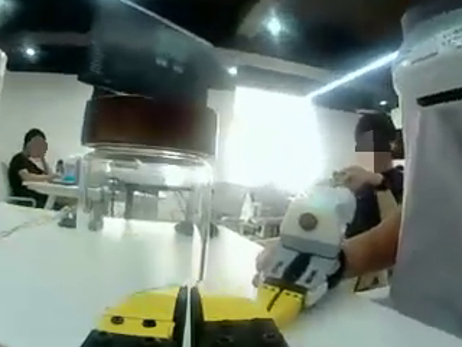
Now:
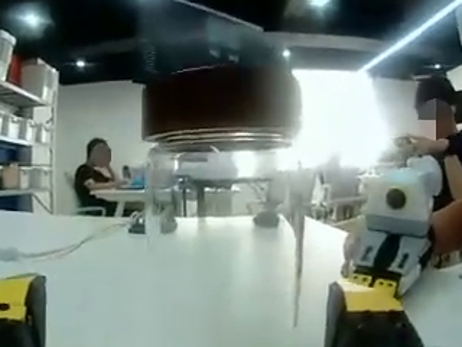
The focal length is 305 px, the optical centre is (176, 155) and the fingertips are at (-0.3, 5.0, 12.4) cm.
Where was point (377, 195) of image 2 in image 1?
[291, 217]
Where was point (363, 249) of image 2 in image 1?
[274, 263]
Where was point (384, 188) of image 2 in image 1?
[299, 211]
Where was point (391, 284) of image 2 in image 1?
[297, 295]
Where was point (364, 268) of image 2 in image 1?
[273, 279]
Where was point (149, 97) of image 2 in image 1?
[93, 104]
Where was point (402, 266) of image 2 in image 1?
[309, 282]
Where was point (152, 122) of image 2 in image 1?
[92, 128]
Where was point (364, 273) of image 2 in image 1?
[273, 284]
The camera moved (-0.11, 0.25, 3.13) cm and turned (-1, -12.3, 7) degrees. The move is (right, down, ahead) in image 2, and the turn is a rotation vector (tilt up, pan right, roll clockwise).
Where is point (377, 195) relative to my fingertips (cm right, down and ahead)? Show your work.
Same point in image 1: (291, 217)
Lens distortion: too large to triangulate
Depth ≈ 27.1 cm
Right of the camera ≈ 21.3 cm
Down from the camera ≈ 4.3 cm
From the fingertips = (right, down, depth) - fingertips = (21.3, 4.3, 27.1) - (-0.3, 5.0, 12.4) = (21.6, -0.7, 14.7) cm
Between the fingers? no
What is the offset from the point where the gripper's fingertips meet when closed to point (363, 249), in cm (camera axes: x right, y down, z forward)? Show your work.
Same point in image 1: (274, 263)
Lens distortion: too large to triangulate
Depth ≈ 26.8 cm
Right of the camera ≈ 19.7 cm
Down from the camera ≈ 9.9 cm
From the fingertips = (right, down, depth) - fingertips = (19.7, 9.9, 26.8) - (-0.3, 5.0, 12.4) = (20.0, 4.9, 14.4) cm
Between the fingers? no
